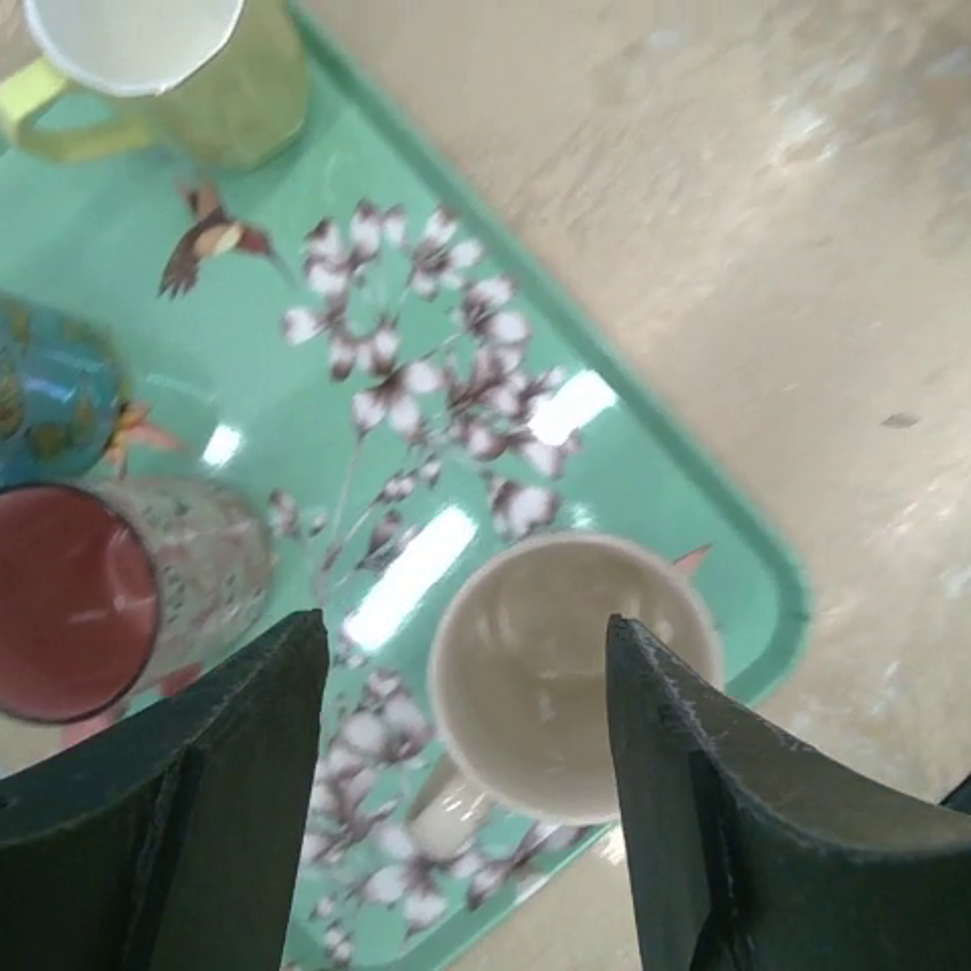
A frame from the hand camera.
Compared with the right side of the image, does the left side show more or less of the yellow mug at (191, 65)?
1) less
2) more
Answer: 2
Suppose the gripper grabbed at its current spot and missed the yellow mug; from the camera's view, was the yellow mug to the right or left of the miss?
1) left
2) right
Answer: 1
